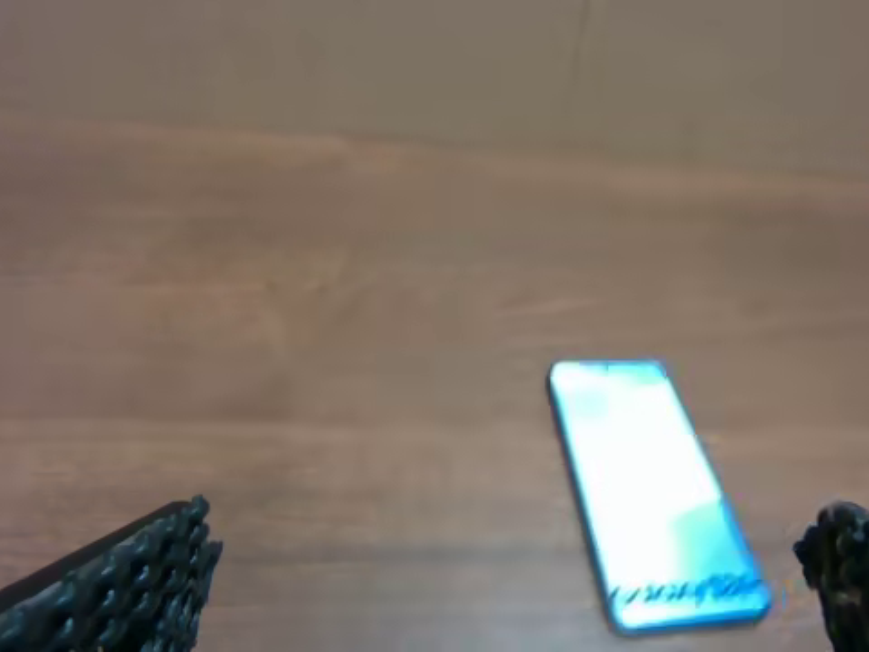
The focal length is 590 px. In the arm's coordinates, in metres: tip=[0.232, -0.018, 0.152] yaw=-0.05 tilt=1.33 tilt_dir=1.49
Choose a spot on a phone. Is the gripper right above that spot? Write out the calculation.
Phone: at (679, 576)
Spot straight below the gripper: below the image
Offset right in the image ≈ 0.106 m
Offset up in the image ≈ 0.078 m
Image right, in the arm's axes = (cos(yaw), sin(yaw)) = (cos(-0.05), sin(-0.05)) = (0.999, -0.050)
Image up, in the arm's axes = (-sin(yaw), cos(yaw)) = (0.050, 0.999)
Move = offset right × image right + offset up × image up = 0.106 × (0.999, -0.050) + 0.078 × (0.050, 0.999) = (0.110, 0.073) m
New position = tip + move = (0.232, -0.018) + (0.110, 0.073) = (0.342, 0.055) m
Length of the move = √(0.110² + 0.073²) = 0.132 m
Lined up (within 0.02 m)? 0.132 ≥ 0.02, so no
